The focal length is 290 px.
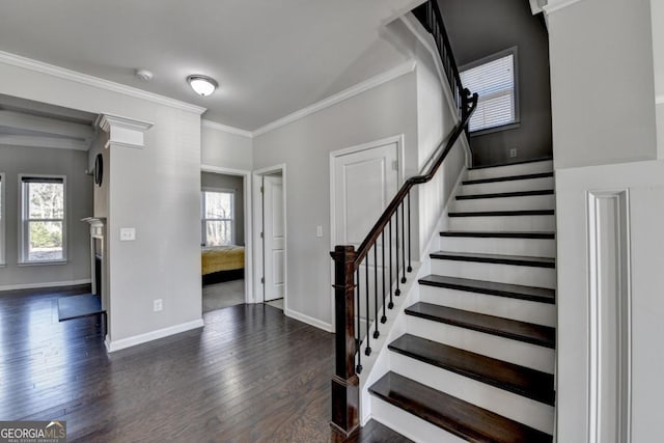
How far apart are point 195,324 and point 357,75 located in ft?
11.0

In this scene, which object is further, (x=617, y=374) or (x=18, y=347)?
(x=18, y=347)

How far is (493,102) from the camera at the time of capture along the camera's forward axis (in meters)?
4.26

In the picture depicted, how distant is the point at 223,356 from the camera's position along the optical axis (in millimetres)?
2711

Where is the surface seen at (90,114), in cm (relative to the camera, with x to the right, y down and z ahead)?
(-243, -108, 288)

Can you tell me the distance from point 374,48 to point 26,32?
2636 mm

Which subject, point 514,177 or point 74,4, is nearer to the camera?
point 74,4

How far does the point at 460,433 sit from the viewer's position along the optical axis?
144 centimetres

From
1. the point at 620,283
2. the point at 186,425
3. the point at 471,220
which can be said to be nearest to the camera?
the point at 620,283

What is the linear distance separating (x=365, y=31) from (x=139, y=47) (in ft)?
5.97

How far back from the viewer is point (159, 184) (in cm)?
321

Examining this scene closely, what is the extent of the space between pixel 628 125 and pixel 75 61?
12.4ft

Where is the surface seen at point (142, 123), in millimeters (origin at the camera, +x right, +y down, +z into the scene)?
(-1984, -1022, 2992)

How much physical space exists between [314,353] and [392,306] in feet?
3.57

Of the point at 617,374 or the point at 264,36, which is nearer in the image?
the point at 617,374

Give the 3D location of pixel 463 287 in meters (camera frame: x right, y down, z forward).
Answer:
(0.93, 0.47, 2.03)

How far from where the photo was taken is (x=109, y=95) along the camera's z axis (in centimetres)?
291

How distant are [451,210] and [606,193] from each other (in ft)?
6.45

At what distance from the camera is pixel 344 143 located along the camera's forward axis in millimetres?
3160

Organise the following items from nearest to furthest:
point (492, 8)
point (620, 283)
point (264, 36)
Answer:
1. point (620, 283)
2. point (264, 36)
3. point (492, 8)

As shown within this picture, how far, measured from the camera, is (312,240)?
11.6ft

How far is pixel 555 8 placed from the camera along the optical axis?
117cm

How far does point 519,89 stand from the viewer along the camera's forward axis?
404cm
